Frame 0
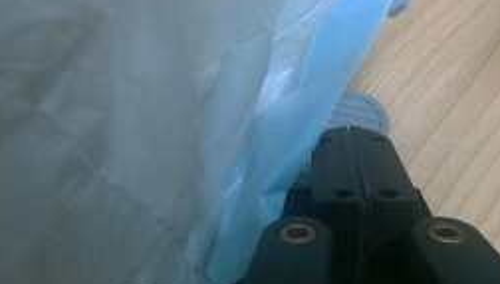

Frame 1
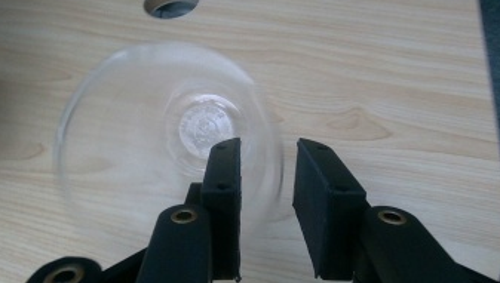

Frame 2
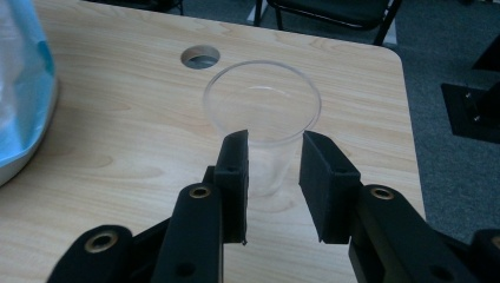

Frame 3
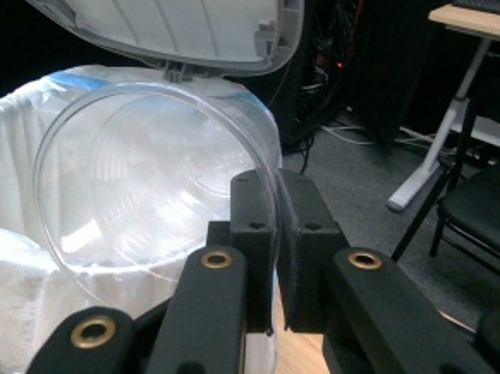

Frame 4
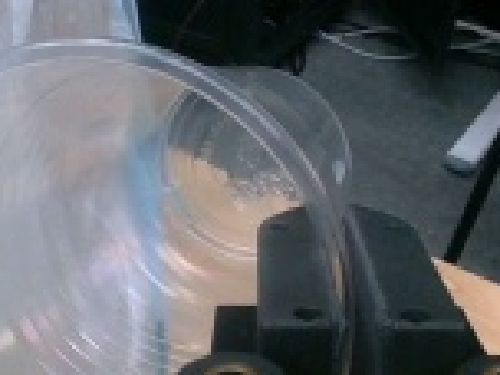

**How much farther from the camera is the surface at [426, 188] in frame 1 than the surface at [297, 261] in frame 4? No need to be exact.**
9 centimetres.

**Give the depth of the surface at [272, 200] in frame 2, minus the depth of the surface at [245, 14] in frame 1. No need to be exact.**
-6 centimetres.

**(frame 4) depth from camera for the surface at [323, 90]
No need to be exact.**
Around 186 centimetres.

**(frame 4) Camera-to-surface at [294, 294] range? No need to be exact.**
Around 8 centimetres.

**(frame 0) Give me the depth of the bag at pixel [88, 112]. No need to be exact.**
Around 18 centimetres.

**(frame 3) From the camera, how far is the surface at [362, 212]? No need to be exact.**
Around 154 centimetres.

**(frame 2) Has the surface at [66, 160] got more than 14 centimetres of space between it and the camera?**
Yep.

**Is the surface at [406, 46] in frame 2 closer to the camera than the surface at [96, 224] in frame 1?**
Nope.

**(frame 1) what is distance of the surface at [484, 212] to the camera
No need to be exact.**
Around 17 centimetres.

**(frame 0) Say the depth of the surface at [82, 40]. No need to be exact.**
Around 19 centimetres.

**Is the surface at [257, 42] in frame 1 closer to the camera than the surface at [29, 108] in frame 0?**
Nope.

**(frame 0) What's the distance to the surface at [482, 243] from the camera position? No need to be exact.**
Around 6 centimetres.

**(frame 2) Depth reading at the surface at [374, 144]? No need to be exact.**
Around 25 centimetres.

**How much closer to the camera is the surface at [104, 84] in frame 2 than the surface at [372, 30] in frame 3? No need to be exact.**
145 centimetres.

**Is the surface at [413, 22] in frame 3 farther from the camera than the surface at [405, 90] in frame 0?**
Yep.

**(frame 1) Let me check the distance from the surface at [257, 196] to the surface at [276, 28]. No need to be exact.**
Around 14 centimetres.

